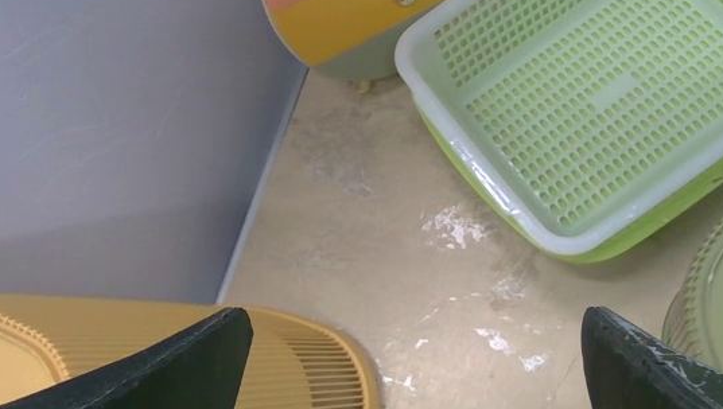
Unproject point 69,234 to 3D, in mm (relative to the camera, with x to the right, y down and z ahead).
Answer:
(-233, 25, 505)

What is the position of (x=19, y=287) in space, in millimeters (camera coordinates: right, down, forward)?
(-254, 63, 473)

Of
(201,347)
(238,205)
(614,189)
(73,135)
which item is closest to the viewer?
(201,347)

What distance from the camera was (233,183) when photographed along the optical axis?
26.38 inches

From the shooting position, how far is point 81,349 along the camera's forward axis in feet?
1.000

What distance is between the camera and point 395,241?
58.9 centimetres

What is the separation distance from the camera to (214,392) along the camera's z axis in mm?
128

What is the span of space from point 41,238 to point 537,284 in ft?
1.365

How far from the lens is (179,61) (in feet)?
1.879

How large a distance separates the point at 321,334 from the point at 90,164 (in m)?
0.238

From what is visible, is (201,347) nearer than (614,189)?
Yes

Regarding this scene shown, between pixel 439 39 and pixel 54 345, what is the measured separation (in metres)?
0.404

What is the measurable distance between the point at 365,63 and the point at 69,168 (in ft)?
0.912

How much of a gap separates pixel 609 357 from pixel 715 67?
546 mm

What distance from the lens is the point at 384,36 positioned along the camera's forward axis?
565mm

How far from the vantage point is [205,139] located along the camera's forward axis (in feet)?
2.032

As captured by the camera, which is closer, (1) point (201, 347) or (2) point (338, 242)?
(1) point (201, 347)

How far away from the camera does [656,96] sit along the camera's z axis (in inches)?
21.60

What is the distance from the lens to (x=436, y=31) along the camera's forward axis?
1.781 ft

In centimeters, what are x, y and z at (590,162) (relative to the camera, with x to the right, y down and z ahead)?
(22.6, -4.2, 54.9)

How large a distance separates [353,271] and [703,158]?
0.339 m

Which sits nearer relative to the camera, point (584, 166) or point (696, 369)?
point (696, 369)

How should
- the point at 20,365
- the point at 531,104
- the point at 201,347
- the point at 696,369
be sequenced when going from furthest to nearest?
the point at 531,104, the point at 20,365, the point at 201,347, the point at 696,369
